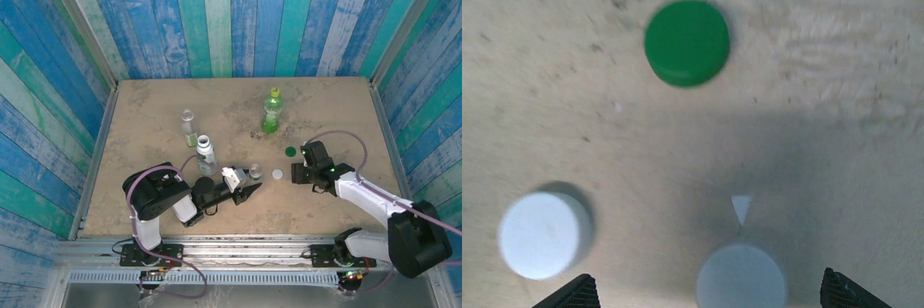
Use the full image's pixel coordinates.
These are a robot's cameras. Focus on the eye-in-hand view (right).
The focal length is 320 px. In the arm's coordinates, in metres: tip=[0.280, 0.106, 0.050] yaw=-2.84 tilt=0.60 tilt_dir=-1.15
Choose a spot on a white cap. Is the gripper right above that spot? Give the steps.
White cap: pixel (740, 289)
Going straight down, the gripper lands at: (716, 271)
Offset right in the picture ~ 0.010 m
Offset up in the picture ~ -0.007 m
Picture right, in the arm's axes = (cos(yaw), sin(yaw)) = (cos(-2.84), sin(-2.84)) = (-0.955, -0.297)
Picture up, in the arm's axes = (-sin(yaw), cos(yaw)) = (0.297, -0.955)
Move = offset right * picture right + offset up * picture up = 0.010 * (-0.955, -0.297) + (-0.007) * (0.297, -0.955) = (-0.012, 0.004) m
Goal = tip + move = (0.280, 0.106) + (-0.012, 0.004) = (0.268, 0.110) m
Length of the move = sqrt((-0.012)**2 + 0.004**2) = 0.013 m
Lined up (within 0.02 m)? 0.013 < 0.02, so yes
